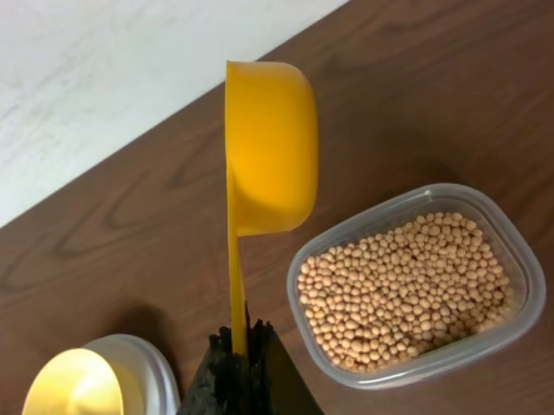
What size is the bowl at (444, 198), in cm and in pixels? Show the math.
Real size ≈ 15.9 cm
Opposite edges: (303, 336), (524, 240)
Size in the image = √((524 − 303)² + (336 − 240)²) = 241 px
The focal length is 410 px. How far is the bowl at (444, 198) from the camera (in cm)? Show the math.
Distance from the camera = focal length × real size ÷ size in the image = 410 × 15.9 ÷ 241 = 27.0 cm
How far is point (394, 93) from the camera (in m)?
0.423
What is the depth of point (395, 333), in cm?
28.5
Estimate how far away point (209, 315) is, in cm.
42.3
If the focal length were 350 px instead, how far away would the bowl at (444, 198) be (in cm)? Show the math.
Distance from the camera = focal length × real size ÷ size in the image = 350 × 15.9 ÷ 241 = 23.1 cm
